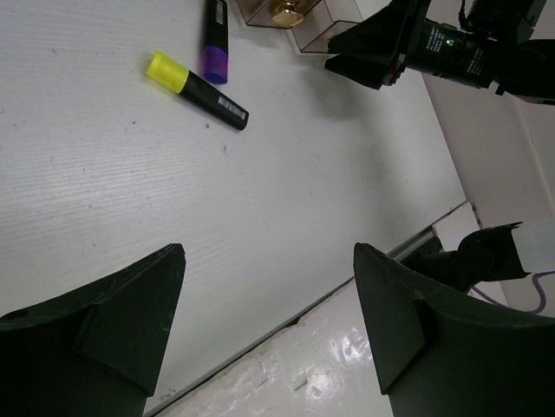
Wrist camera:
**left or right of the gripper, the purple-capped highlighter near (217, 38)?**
The lateral correction needed for the purple-capped highlighter near (217, 38) is to the left.

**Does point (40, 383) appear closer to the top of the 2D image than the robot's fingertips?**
No.

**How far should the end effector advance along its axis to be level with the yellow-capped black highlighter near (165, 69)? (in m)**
The along-axis distance from the fingertips to the yellow-capped black highlighter near (165, 69) works out to 0.202 meters.

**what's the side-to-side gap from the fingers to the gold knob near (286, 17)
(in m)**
Compared with the fingertips, the gold knob near (286, 17) sits off to the side by 0.015 meters to the right.

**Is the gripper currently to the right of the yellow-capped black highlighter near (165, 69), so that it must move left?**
Yes.

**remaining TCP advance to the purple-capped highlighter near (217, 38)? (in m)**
Moving straight along its axis, the tool tip reaches the level of the purple-capped highlighter near (217, 38) after 0.272 meters.

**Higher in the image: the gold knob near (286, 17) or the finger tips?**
The gold knob near (286, 17) is higher in the image.

